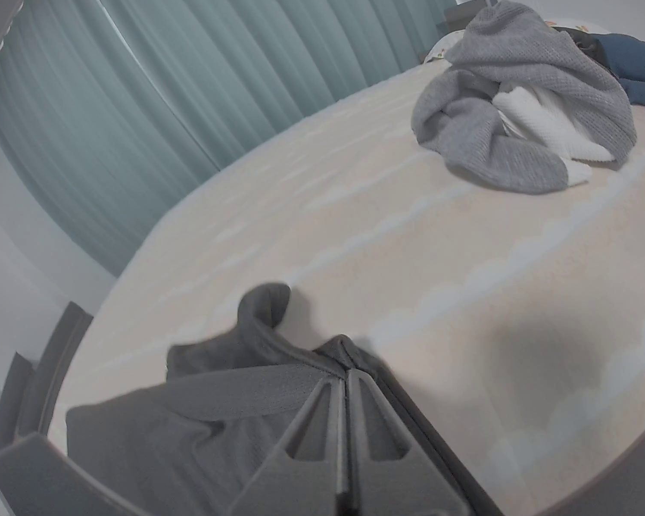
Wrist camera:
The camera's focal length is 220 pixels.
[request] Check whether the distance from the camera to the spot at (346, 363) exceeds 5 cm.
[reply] yep
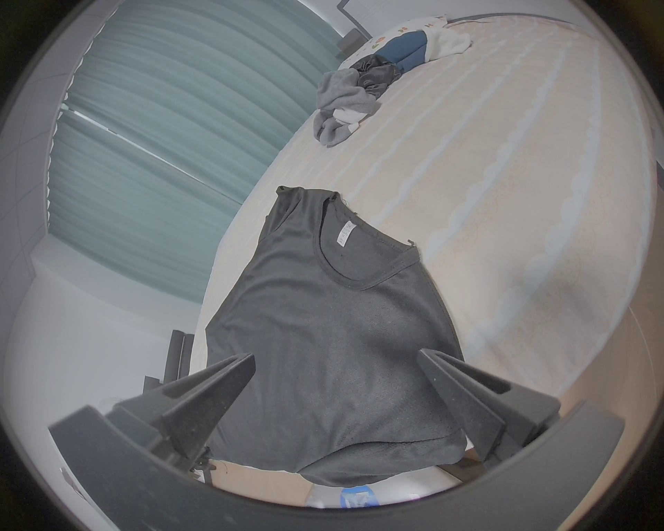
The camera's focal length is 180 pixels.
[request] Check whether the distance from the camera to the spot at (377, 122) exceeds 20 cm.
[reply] yep
